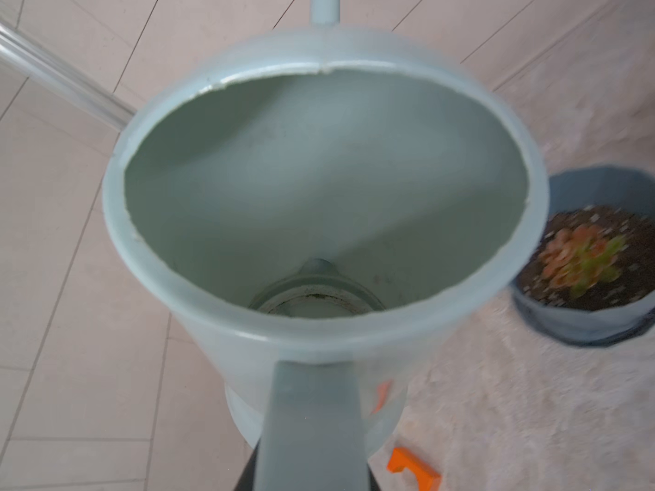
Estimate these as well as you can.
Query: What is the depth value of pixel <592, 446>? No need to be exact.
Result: approximately 13 inches
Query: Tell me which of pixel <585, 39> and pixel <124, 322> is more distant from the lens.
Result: pixel <585, 39>
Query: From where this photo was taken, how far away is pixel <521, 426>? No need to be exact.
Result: approximately 14 inches
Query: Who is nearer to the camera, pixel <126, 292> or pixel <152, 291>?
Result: pixel <152, 291>
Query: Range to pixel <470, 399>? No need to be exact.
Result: approximately 16 inches
